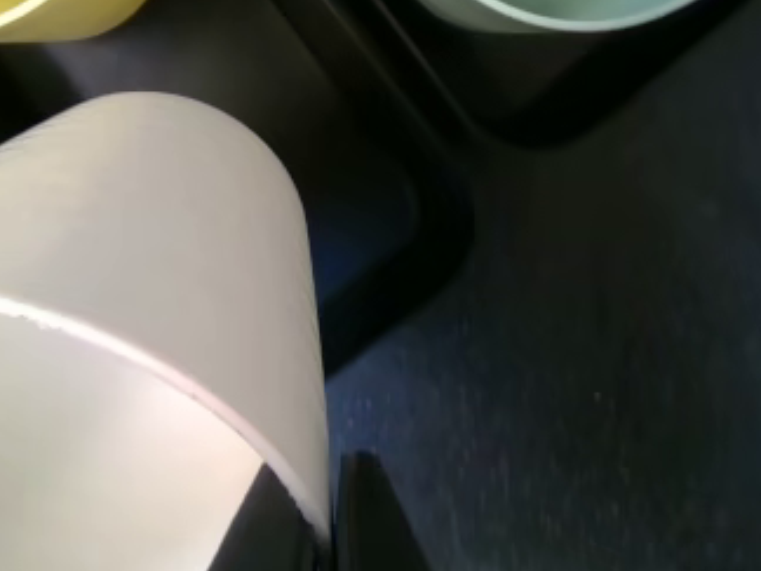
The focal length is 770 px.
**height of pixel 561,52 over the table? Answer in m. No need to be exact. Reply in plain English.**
Pixel 561,52 is 0.00 m above the table.

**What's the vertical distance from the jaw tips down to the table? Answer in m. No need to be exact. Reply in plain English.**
The tool tip's height over the table is 0.13 m.

